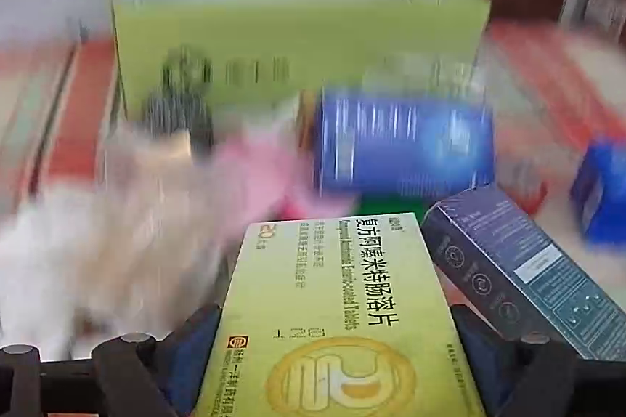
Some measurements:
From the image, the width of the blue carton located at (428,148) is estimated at 6 cm.
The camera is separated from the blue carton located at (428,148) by 31 cm.
